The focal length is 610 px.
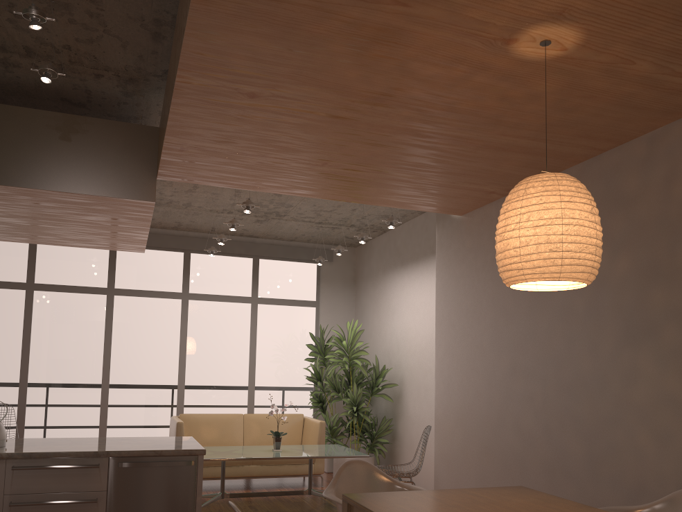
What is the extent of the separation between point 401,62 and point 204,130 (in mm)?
1364

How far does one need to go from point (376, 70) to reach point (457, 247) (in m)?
2.79

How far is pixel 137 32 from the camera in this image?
3.82 meters

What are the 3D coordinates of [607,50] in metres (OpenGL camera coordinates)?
(1.14, 0.87, -2.73)

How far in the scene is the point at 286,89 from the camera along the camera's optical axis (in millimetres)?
3149

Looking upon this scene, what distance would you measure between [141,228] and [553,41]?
3.90 metres

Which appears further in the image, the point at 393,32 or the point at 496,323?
the point at 496,323

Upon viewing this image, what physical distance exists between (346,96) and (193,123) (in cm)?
95

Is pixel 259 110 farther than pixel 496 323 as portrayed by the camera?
No

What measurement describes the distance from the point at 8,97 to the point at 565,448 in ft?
15.5

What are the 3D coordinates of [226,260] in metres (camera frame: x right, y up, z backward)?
(-1.71, -0.07, -9.14)

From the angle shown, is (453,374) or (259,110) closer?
(259,110)

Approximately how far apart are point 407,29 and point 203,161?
6.69ft

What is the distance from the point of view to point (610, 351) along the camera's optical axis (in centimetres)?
364

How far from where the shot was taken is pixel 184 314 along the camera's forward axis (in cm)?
879

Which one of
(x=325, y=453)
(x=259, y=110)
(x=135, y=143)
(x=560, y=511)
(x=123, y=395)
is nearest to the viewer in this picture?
(x=560, y=511)

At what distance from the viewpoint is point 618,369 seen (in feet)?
11.7

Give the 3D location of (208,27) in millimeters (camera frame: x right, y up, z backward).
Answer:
(-545, 932, -2611)

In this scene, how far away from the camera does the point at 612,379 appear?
3603 millimetres

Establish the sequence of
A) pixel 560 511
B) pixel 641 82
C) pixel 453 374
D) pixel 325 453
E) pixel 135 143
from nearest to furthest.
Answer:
1. pixel 560 511
2. pixel 641 82
3. pixel 135 143
4. pixel 453 374
5. pixel 325 453

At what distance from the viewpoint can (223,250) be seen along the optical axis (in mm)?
9107

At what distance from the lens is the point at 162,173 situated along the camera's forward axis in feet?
14.7

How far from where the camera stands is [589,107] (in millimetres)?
3283
